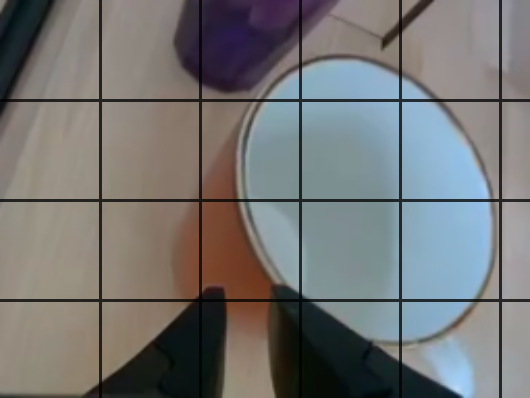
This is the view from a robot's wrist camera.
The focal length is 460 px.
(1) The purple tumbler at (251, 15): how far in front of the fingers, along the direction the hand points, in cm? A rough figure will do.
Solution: 15 cm
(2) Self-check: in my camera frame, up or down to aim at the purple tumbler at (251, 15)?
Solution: up
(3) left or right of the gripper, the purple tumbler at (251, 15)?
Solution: right
